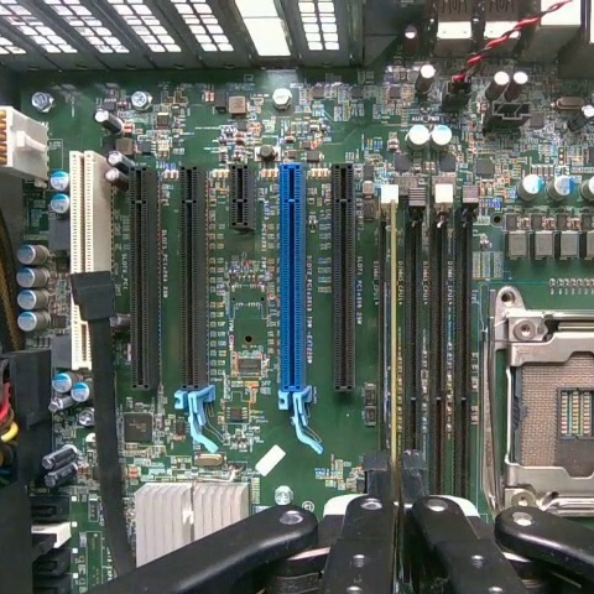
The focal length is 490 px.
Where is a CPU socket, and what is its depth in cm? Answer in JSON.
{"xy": [584, 374], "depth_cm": 19.9}
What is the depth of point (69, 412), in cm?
20.6
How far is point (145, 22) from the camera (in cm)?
17.0
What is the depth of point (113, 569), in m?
0.207
